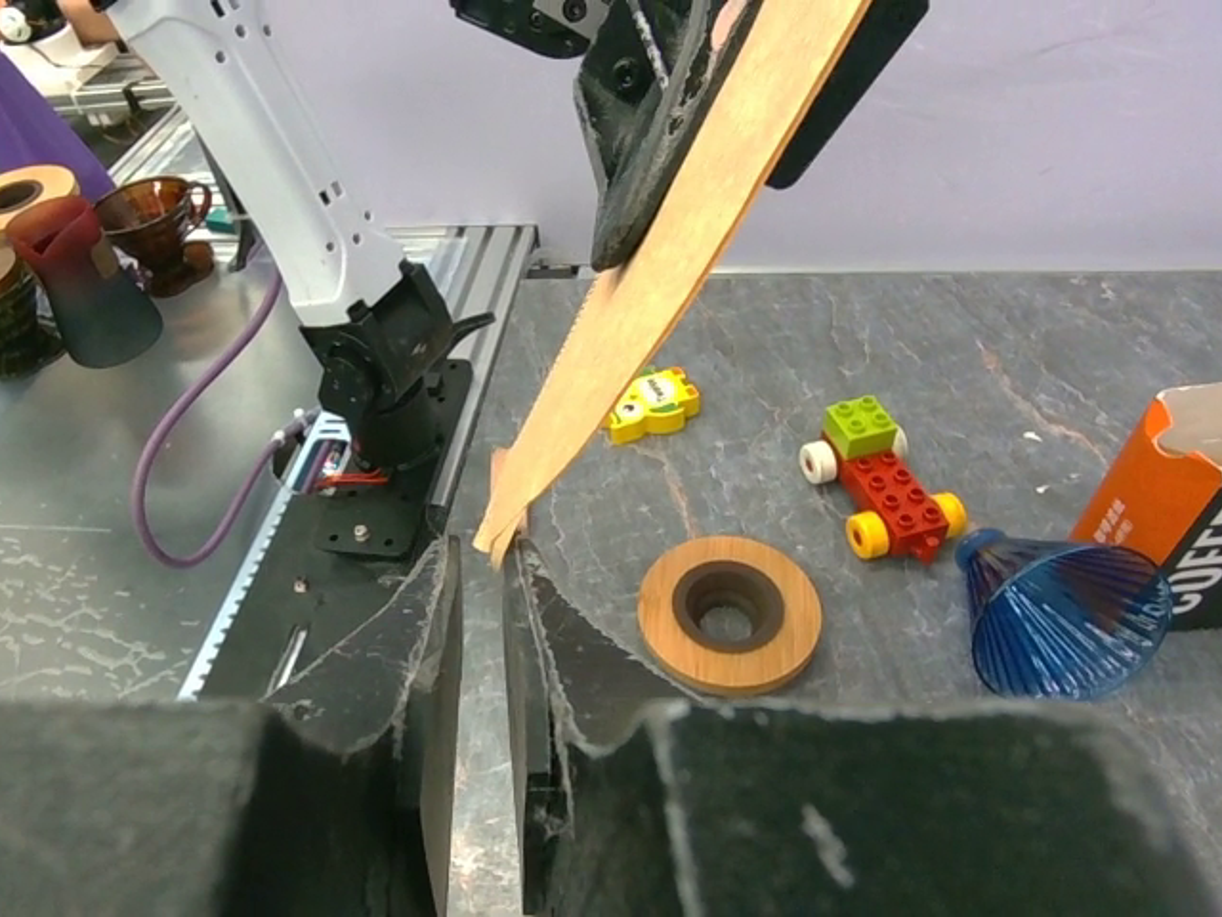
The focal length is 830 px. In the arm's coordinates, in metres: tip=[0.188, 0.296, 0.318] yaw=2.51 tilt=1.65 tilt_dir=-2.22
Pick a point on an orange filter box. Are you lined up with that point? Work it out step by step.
Orange filter box: pixel (1200, 495)
Where the gripper would land if it went straight down: below the image
Gap right in the image ≈ 0.292 m
Gap up in the image ≈ 0.146 m
Image right, in the arm's axes = (cos(yaw), sin(yaw)) = (cos(2.51), sin(2.51)) = (-0.807, 0.590)
Image up, in the arm's axes = (-sin(yaw), cos(yaw)) = (-0.590, -0.807)
Move = gap right · image right + gap up · image up = 0.292 · (-0.807, 0.590) + 0.146 · (-0.590, -0.807) = (-0.322, 0.054) m
New position = tip + move = (0.188, 0.296) + (-0.322, 0.054) = (-0.134, 0.350) m
Length of the move = √((-0.322)² + 0.054²) = 0.326 m
Lined up (within 0.02 m)? 0.326 ≥ 0.02, so no
